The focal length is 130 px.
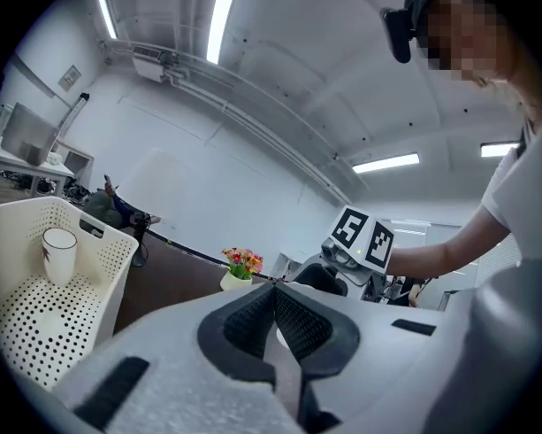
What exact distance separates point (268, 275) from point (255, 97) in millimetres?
4040

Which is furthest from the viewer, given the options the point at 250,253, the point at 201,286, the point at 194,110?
the point at 194,110

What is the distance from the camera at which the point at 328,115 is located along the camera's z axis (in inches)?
90.79

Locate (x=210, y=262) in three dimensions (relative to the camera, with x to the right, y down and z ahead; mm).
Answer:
(-1197, 908, 2443)

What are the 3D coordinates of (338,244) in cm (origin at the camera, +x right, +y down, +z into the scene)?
(9.9, 4.1, 18.1)

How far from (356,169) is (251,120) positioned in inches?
86.08

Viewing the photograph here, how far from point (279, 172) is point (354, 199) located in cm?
221.1

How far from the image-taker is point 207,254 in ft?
8.19

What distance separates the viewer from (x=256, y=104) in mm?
2469

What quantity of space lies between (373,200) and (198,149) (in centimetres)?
414.4

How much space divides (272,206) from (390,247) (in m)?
2.89

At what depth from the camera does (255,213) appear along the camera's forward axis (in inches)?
112.28

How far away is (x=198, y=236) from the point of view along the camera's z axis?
2.41 m

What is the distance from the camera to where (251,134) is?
2.73 m

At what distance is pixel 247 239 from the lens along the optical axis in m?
2.81

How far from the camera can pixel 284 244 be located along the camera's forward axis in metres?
3.17

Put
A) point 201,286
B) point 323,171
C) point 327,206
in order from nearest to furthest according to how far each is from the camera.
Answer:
point 201,286 → point 323,171 → point 327,206

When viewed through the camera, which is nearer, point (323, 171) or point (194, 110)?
point (194, 110)

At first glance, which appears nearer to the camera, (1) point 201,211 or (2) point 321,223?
(1) point 201,211

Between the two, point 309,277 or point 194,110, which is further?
point 194,110

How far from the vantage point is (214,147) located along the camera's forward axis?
2.42m

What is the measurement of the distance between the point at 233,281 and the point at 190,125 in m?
3.11

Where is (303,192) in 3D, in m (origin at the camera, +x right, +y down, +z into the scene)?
(0.848, -0.633, 3.359)
